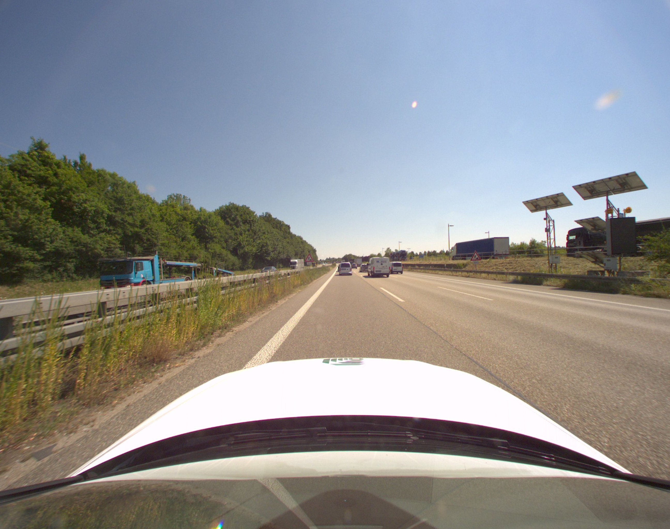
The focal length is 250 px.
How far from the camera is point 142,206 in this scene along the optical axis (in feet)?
113

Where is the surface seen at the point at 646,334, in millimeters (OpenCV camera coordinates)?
(6304, 1461, 5159)

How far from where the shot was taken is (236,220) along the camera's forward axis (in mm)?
68025

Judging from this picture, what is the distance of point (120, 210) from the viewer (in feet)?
103

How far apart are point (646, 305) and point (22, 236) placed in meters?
38.8

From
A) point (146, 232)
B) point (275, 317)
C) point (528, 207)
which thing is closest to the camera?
point (275, 317)

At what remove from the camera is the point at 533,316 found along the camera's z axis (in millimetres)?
7052

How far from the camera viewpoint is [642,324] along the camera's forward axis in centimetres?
605

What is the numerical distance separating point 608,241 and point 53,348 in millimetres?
21965

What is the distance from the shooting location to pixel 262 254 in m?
78.8

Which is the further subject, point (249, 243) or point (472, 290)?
point (249, 243)

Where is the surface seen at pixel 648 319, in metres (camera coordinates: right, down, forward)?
(7.94, 1.44, 6.45)

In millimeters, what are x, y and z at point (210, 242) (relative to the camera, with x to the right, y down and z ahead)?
(-26591, -4092, 51568)

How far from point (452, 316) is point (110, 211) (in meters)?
39.2

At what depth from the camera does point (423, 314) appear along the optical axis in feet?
25.1

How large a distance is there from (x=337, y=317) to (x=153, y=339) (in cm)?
434

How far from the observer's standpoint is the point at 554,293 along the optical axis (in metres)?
12.3

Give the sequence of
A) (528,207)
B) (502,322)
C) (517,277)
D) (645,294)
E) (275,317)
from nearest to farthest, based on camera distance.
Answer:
(502,322) < (275,317) < (645,294) < (517,277) < (528,207)

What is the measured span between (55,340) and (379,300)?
9.20 m

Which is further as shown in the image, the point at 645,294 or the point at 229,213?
the point at 229,213

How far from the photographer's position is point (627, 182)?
14078 mm

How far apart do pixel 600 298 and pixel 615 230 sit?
6895 millimetres
